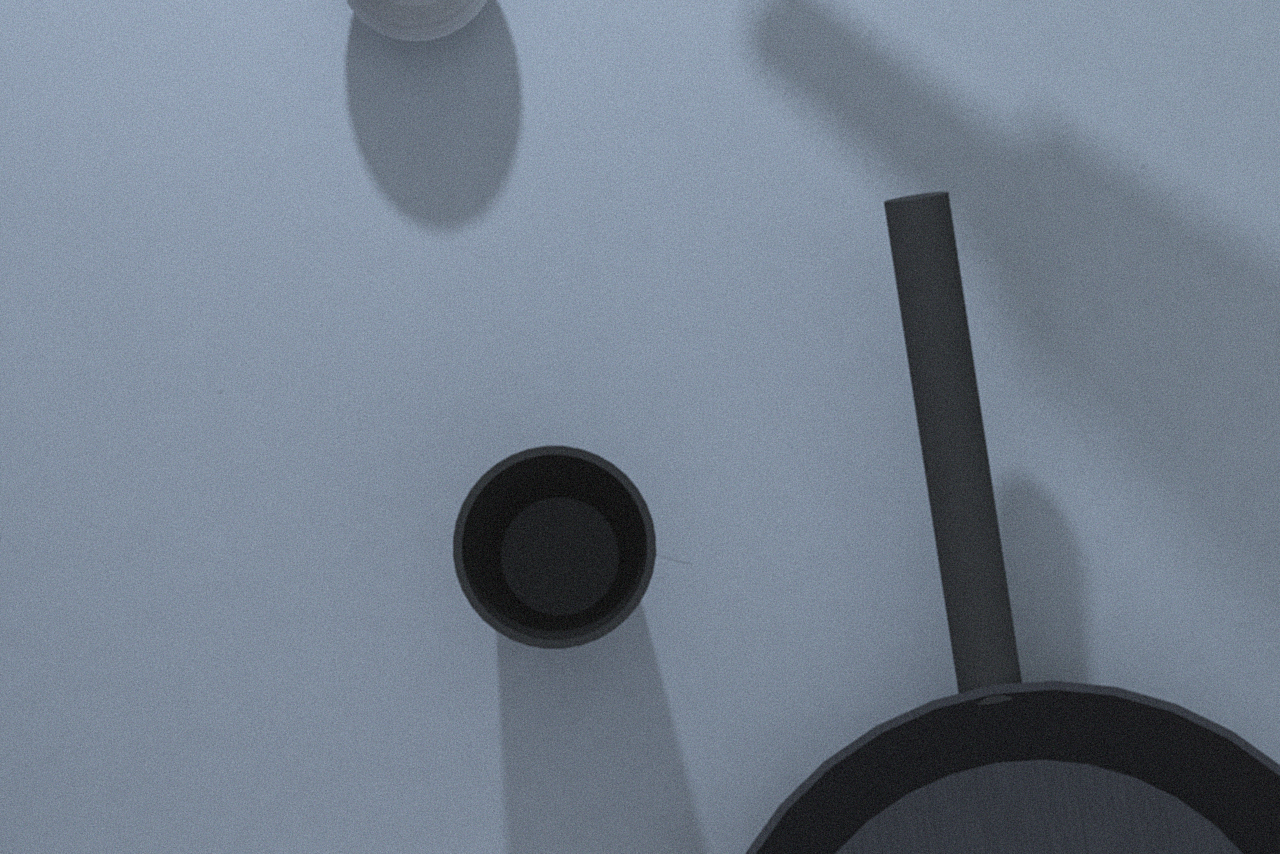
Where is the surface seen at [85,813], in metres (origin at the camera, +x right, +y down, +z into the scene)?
(-0.192, 0.134, 1.427)

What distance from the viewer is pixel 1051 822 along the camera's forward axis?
142.2 cm

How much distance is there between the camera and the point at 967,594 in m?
1.382

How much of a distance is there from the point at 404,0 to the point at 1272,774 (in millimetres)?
393

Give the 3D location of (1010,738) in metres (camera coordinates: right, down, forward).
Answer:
(0.127, 0.107, 1.410)

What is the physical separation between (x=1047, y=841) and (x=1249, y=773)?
0.077 metres

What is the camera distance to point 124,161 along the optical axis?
144.3 cm

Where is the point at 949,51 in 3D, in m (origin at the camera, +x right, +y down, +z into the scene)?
(0.109, -0.132, 1.445)

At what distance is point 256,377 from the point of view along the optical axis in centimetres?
143.8

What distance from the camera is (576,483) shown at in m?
1.400

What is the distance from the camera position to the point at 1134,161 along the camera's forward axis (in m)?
1.442

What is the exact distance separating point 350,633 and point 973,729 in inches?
8.61

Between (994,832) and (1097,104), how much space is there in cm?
25.7

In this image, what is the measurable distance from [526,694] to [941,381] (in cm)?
18.6

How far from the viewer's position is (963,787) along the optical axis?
142.3 cm

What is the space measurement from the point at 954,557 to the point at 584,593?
0.440 feet

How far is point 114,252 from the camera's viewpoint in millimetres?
1441

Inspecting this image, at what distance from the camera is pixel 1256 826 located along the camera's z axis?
140.7cm
